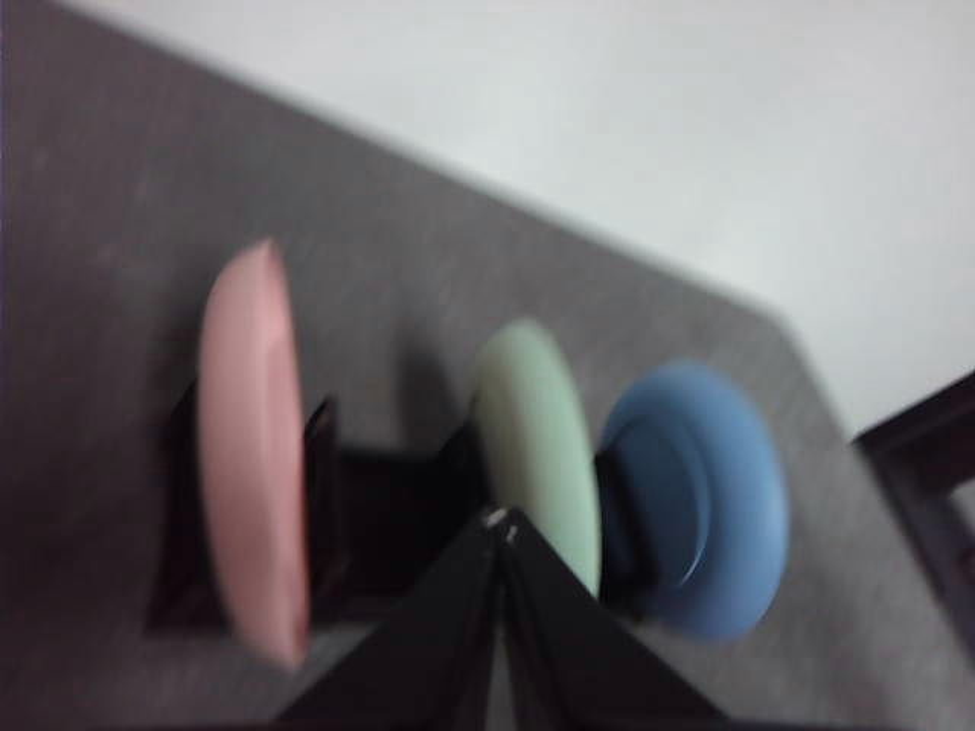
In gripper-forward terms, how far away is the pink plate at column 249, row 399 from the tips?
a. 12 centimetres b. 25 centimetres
a
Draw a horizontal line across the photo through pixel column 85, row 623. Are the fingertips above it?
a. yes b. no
a
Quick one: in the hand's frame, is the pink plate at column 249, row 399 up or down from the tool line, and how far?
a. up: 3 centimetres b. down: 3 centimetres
b
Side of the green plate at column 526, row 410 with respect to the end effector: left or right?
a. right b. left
a
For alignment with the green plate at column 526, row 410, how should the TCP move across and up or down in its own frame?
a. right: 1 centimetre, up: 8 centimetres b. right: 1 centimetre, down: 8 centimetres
b
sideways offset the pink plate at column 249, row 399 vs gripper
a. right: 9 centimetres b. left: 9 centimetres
b
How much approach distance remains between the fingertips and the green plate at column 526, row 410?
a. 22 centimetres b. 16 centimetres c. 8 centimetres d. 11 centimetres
a
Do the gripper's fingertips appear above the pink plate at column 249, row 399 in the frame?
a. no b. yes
a
